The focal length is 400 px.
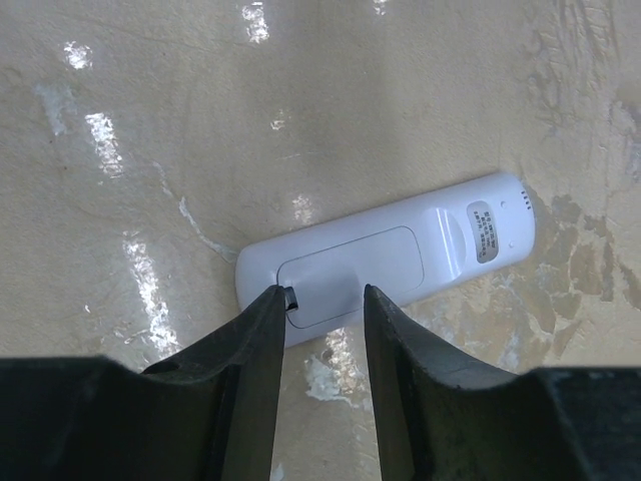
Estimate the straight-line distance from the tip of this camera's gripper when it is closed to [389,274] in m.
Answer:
0.032

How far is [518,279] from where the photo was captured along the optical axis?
0.674 ft

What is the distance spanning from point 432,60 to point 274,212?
0.105 m

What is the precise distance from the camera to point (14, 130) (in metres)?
0.149

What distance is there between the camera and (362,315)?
0.551ft

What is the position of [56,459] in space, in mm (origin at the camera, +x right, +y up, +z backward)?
(-21, -16, -30)

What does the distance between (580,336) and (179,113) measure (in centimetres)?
23.4

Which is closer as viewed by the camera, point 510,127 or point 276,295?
point 276,295

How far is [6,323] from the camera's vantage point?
15.3 cm

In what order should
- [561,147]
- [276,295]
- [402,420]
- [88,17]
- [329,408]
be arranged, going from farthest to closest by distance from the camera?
[561,147] → [329,408] → [88,17] → [276,295] → [402,420]

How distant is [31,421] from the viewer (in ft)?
0.102

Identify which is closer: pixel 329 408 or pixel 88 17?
pixel 88 17

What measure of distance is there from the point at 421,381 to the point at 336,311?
10.0cm

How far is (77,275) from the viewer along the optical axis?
15.7 centimetres

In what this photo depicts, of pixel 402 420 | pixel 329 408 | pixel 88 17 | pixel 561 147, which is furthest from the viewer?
pixel 561 147

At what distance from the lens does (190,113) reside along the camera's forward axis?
0.536ft

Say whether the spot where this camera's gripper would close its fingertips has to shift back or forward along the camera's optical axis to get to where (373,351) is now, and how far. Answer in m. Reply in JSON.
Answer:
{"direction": "back", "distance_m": 0.034}

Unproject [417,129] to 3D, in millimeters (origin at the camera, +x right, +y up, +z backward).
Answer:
(42, 56, -187)

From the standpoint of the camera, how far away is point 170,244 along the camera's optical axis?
16.5 centimetres

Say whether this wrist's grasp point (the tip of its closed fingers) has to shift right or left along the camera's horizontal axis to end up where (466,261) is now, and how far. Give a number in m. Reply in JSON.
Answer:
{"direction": "right", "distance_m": 0.062}

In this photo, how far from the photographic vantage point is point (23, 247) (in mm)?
152

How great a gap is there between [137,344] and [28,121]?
9.7cm

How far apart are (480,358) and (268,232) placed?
126mm

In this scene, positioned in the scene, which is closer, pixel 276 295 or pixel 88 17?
pixel 276 295

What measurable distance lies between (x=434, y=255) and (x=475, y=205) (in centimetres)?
2.9

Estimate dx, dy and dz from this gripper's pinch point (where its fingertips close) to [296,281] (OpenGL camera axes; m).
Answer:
(-0.011, 0.004, -0.009)

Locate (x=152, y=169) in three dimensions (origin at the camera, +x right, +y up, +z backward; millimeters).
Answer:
(-72, 32, -161)
